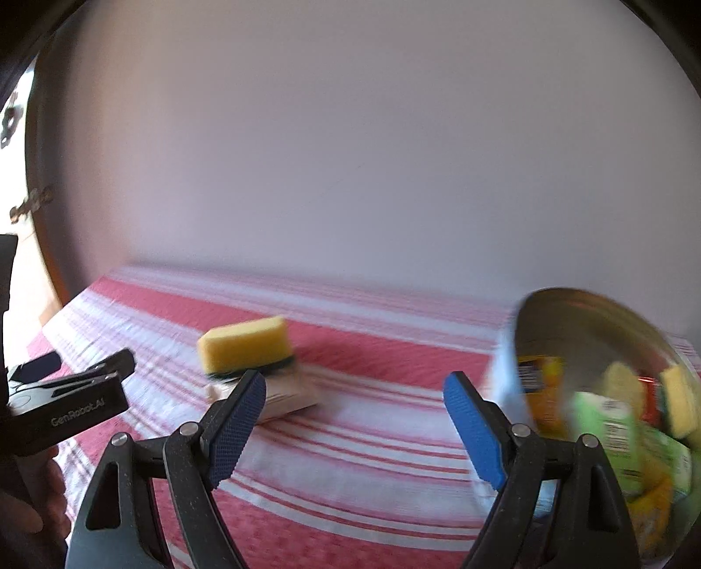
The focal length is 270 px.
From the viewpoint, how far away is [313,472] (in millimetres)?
170

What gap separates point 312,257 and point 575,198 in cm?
33.1

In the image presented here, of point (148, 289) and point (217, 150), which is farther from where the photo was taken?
point (148, 289)

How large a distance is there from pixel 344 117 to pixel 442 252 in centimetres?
18.4

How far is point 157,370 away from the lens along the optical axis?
23.0cm

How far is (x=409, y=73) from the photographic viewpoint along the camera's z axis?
0.189m

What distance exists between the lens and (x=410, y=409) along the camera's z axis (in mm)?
222

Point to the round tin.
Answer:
(604,415)

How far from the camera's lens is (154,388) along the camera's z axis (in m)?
0.210

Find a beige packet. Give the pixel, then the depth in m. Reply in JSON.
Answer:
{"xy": [285, 396], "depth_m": 0.197}

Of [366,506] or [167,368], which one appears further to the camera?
[167,368]

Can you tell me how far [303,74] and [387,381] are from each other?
0.324 meters

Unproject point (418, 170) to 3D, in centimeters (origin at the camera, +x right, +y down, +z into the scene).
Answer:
(6.5, -13.6, 24.9)

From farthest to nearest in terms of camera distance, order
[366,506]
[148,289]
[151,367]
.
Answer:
[148,289], [151,367], [366,506]

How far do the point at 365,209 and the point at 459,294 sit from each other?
0.506 ft

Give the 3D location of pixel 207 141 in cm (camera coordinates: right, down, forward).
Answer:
(-18.0, -19.9, 25.4)

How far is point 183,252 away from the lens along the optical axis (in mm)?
359

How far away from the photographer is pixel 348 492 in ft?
0.518

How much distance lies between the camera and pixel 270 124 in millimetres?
239
